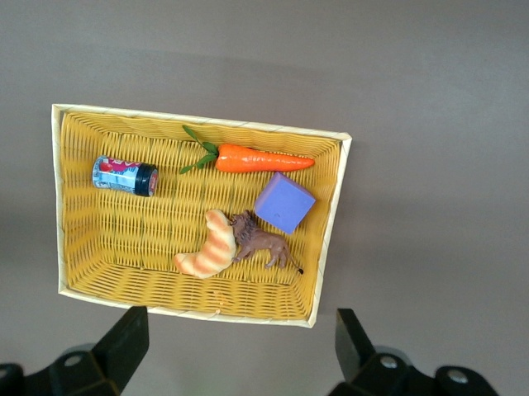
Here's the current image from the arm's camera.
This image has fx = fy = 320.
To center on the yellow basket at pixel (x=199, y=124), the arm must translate left.
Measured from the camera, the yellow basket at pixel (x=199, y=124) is 16.4 inches away.
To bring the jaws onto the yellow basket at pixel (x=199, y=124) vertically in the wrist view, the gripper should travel 5.0 inches up.
